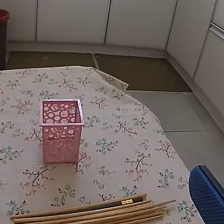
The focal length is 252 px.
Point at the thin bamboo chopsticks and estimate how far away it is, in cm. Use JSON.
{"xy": [89, 218], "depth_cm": 37.3}
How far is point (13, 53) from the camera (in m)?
1.414
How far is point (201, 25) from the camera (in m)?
1.125
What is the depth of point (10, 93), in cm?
64.5
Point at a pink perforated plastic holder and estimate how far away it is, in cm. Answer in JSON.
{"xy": [61, 130], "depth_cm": 42.7}
